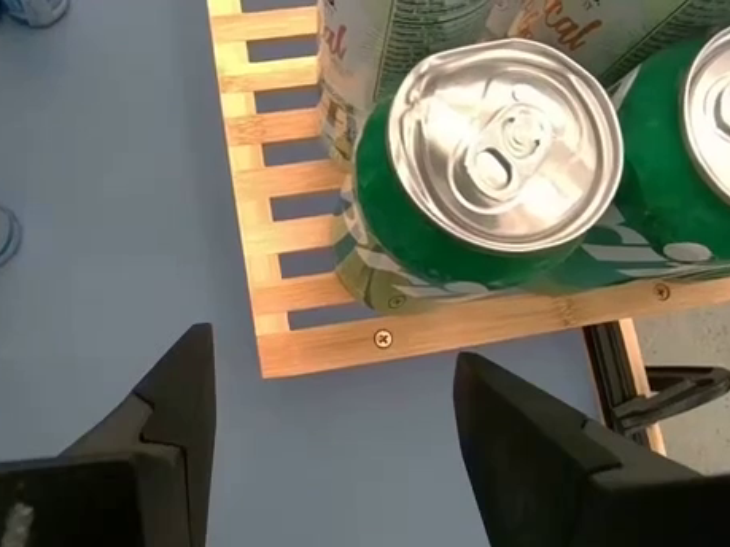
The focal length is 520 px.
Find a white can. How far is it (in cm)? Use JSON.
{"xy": [382, 34], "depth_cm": 14.9}
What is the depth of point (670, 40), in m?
0.157
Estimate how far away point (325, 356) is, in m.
0.230
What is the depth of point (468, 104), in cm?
11.7
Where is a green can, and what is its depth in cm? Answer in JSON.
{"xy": [714, 199], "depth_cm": 12.5}
